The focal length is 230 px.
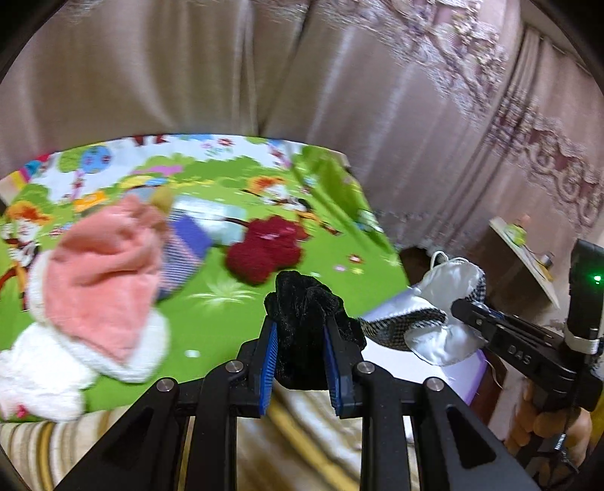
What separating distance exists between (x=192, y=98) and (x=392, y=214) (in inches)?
38.98

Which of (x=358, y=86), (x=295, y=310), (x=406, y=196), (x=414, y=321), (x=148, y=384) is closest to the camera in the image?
(x=295, y=310)

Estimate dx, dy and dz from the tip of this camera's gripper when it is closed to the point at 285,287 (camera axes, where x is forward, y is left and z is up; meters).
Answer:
(0.012, 0.007, 0.019)

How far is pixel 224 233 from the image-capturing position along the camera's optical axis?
34.3 centimetres

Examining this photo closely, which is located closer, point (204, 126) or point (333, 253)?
point (333, 253)

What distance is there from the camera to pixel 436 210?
4.674 ft

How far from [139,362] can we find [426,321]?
0.858ft

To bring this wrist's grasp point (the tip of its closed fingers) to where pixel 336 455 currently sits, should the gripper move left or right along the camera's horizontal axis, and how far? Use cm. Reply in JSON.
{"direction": "right", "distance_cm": 3.0}

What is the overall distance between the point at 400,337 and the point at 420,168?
97.7cm

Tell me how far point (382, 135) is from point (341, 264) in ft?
1.97

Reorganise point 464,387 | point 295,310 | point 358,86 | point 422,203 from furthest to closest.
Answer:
point 422,203 → point 358,86 → point 464,387 → point 295,310

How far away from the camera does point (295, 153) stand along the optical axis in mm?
637

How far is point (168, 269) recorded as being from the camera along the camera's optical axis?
266 mm

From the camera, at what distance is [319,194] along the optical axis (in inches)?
22.17

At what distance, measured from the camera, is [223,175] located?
21.09 inches

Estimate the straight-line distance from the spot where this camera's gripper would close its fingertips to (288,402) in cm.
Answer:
8.9

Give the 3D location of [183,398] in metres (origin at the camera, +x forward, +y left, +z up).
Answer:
(0.063, 0.040, -0.048)

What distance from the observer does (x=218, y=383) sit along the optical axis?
69 mm

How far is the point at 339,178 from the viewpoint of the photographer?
1.757 feet

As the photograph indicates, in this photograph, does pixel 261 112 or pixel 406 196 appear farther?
pixel 406 196

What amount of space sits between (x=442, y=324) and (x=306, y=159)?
58.3 cm

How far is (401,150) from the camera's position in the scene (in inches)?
30.94

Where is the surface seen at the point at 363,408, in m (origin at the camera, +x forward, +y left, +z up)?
(0.063, -0.022, -0.049)

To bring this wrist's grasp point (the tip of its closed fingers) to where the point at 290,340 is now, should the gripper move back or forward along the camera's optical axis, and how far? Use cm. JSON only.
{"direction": "back", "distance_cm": 2.0}

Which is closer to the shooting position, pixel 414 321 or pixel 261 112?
pixel 414 321

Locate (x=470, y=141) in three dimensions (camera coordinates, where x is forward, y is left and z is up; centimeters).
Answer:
(87.1, -92.7, 64.2)

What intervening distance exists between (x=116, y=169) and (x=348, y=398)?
67.3 cm
